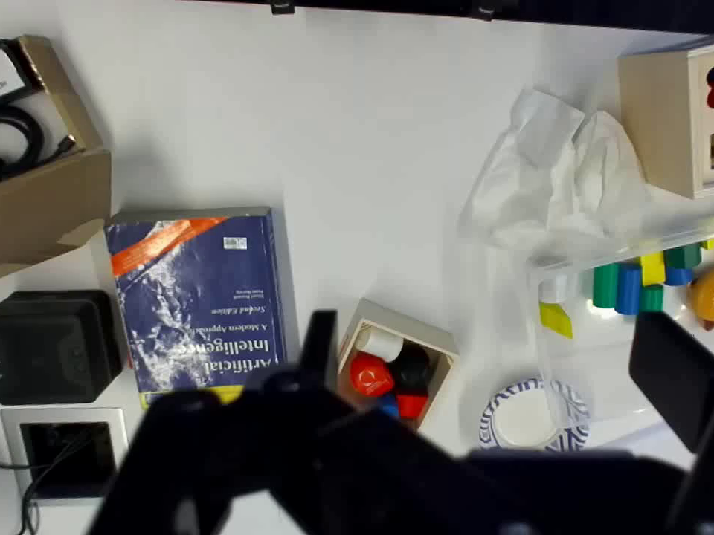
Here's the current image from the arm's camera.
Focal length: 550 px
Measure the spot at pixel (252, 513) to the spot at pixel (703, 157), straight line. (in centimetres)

74.4 cm

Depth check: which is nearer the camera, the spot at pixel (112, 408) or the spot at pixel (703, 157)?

the spot at pixel (703, 157)

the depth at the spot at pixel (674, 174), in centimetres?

55.0 cm

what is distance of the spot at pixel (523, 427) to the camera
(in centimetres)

75.9 cm

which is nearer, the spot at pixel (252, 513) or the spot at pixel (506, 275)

the spot at pixel (506, 275)

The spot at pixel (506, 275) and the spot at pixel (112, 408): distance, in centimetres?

55.0 cm

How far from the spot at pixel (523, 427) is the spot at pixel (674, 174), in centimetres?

39.5 cm

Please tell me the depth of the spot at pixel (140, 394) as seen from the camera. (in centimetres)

69.7 cm

